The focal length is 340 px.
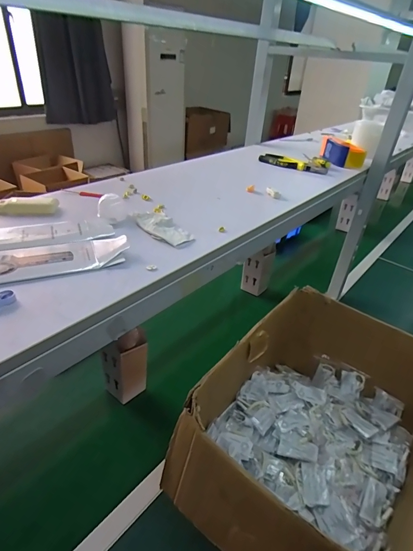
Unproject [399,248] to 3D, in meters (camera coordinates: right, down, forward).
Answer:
(1.442, -0.200, 2.537)

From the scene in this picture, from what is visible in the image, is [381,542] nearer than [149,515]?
Yes

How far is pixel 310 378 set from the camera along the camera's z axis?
874mm

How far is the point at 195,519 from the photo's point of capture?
53.2 cm

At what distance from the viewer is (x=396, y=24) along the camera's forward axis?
74.75 inches

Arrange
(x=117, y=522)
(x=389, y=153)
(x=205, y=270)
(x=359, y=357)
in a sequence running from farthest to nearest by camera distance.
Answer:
(x=389, y=153) → (x=359, y=357) → (x=117, y=522) → (x=205, y=270)

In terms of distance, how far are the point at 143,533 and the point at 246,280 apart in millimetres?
831

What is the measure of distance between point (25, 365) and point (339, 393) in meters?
0.706

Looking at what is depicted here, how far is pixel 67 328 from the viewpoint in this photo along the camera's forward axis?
14.62 inches

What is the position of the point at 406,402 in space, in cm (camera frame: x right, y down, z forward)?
(44.3, 28.2, 75.4)

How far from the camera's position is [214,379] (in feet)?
1.917

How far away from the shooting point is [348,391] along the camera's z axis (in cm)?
80.4

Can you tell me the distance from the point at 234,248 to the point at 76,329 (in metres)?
0.299

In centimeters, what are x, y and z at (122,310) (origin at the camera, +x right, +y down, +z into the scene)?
(-10.5, 4.5, 42.7)

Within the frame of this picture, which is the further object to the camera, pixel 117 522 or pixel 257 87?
pixel 257 87

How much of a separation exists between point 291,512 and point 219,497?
126mm

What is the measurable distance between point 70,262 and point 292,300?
0.492m

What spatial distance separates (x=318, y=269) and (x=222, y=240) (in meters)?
1.696

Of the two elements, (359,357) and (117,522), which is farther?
(359,357)

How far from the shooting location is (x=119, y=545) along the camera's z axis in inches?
23.69

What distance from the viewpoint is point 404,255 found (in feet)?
8.336

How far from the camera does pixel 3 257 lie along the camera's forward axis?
0.475 meters

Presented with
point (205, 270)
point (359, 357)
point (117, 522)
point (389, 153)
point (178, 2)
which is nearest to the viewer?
point (205, 270)
